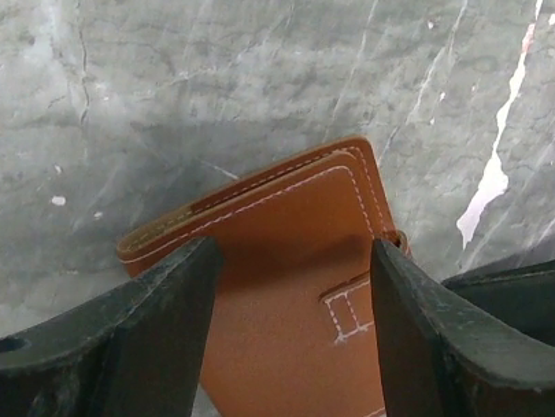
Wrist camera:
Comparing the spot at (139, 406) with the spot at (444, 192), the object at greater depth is the spot at (444, 192).
